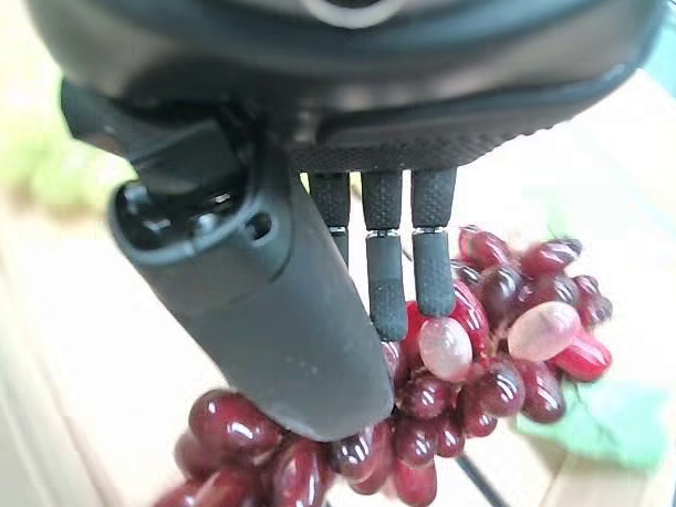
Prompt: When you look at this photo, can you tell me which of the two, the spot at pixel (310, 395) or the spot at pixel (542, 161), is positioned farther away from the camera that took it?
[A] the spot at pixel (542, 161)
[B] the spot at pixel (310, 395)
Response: [A] the spot at pixel (542, 161)

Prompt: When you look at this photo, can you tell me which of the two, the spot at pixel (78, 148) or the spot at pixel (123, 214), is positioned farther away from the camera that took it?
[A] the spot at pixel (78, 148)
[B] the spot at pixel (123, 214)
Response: [A] the spot at pixel (78, 148)

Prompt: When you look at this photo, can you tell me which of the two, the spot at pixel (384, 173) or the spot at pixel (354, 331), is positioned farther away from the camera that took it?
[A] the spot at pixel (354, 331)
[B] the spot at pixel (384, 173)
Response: [B] the spot at pixel (384, 173)

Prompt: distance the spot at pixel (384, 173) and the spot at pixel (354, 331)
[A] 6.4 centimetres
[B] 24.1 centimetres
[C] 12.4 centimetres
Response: [A] 6.4 centimetres

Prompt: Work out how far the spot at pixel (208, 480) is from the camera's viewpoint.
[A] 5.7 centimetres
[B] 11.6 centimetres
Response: [B] 11.6 centimetres

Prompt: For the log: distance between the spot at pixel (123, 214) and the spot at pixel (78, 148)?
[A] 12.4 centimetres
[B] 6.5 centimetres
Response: [A] 12.4 centimetres

